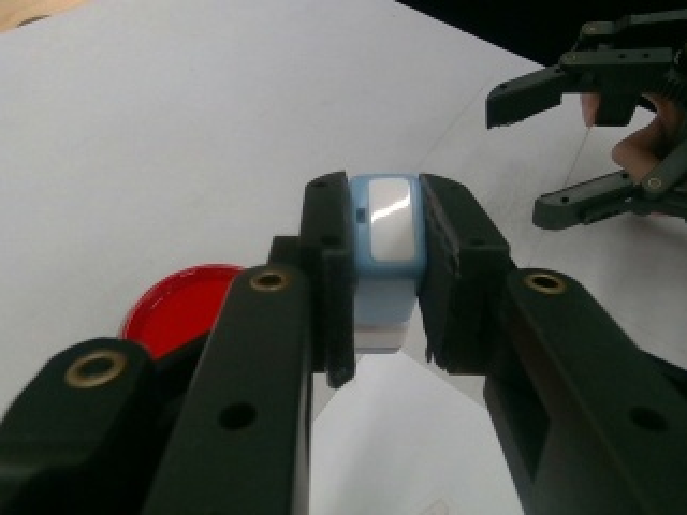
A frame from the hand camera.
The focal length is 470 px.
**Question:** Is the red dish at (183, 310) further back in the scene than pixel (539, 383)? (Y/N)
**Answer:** Y

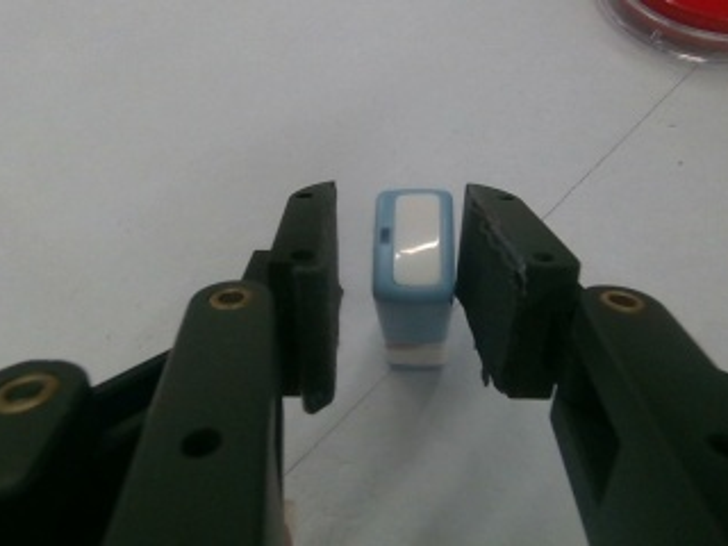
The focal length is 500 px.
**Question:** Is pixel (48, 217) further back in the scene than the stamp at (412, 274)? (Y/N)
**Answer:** Y

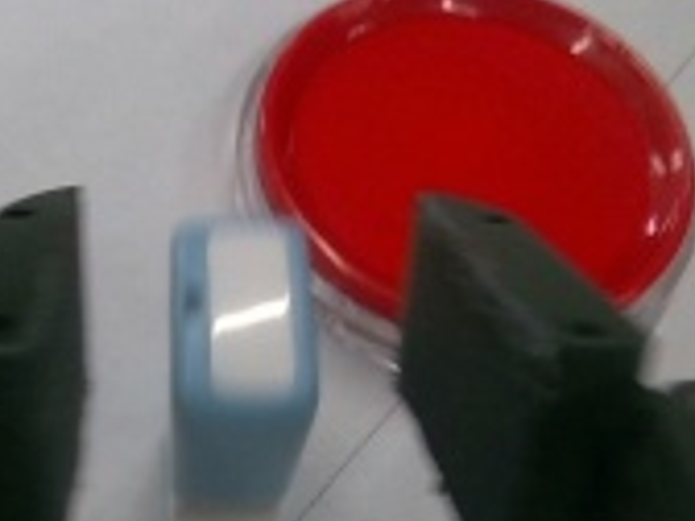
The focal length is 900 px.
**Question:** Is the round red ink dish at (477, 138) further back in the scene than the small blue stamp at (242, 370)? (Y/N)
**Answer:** Y

